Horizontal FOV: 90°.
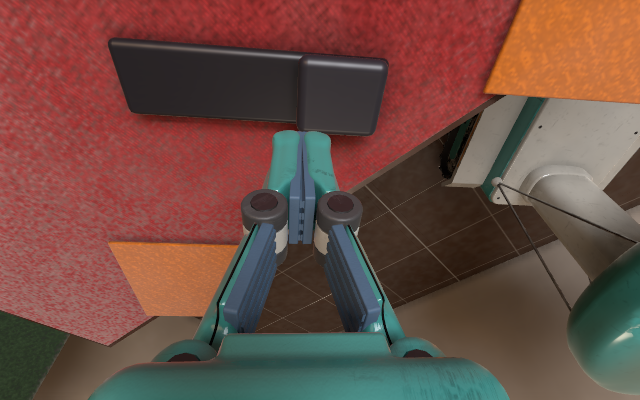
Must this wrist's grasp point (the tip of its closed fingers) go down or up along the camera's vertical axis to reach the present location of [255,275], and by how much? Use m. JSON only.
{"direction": "down", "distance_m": 0.032}

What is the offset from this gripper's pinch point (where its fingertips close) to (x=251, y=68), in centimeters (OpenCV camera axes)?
(-3.2, -6.4, 4.8)

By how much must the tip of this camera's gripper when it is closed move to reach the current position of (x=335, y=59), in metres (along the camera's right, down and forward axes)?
(0.017, -0.065, 0.040)

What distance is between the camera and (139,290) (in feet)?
1.093

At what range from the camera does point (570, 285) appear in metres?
1.280

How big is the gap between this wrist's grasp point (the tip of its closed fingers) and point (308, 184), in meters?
0.026

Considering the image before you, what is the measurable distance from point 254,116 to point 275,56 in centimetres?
4.0

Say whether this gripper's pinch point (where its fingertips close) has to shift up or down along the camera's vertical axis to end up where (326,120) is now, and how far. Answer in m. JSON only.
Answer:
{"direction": "up", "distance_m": 0.037}

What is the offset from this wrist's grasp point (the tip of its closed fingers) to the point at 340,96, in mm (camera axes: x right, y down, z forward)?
(20, -49, 50)

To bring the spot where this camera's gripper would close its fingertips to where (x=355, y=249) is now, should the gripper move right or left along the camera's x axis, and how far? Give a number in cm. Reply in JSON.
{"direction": "right", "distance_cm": 1.8}

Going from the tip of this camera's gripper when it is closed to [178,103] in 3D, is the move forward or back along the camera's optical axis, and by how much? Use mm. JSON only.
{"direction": "forward", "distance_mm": 61}

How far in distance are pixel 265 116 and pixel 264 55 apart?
1.46 inches

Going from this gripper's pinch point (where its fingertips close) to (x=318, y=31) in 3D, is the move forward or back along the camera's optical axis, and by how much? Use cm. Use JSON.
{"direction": "forward", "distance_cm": 4.5}

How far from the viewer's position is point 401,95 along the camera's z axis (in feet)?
0.677

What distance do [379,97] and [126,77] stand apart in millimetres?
148

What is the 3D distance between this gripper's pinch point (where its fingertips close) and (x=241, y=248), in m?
0.050

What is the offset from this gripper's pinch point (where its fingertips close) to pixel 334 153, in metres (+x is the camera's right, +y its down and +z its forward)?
(0.019, -0.022, 0.099)

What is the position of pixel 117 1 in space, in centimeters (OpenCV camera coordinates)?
(-10.7, -10.5, 16.8)

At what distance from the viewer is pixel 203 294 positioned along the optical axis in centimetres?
34.1

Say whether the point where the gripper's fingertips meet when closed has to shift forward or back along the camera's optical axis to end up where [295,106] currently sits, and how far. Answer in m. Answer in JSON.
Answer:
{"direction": "forward", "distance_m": 0.064}
